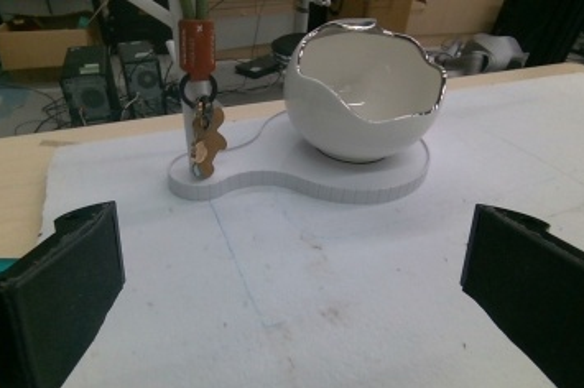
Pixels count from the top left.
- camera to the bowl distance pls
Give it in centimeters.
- 35.7 cm.
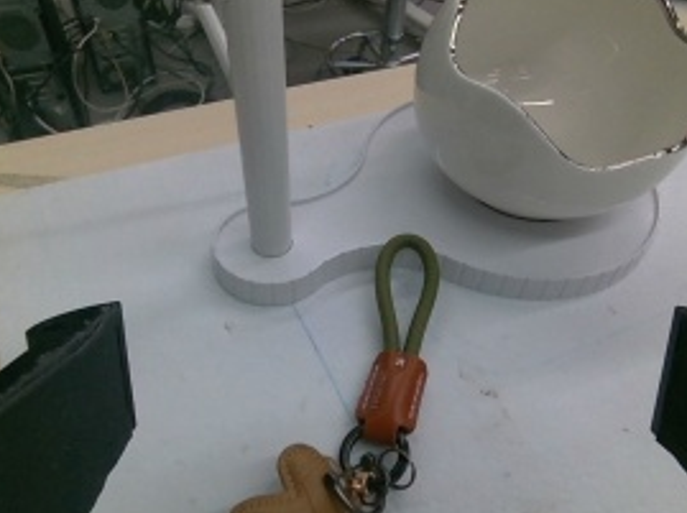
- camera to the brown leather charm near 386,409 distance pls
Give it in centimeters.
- 21.6 cm.
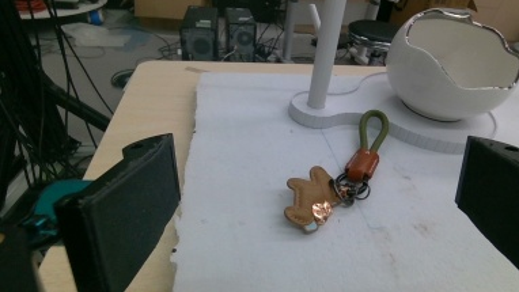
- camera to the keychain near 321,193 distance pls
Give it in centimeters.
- 22.4 cm.
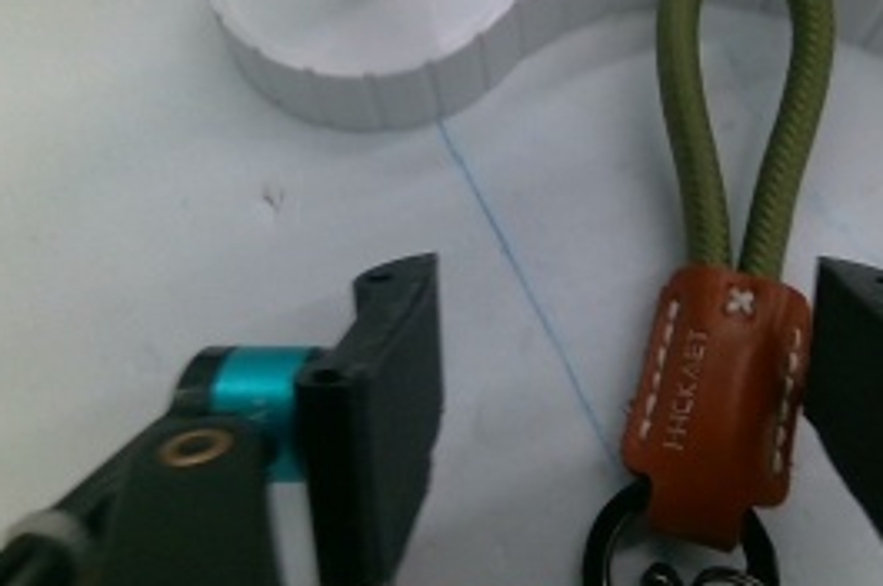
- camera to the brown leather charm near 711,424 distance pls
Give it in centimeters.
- 10.1 cm.
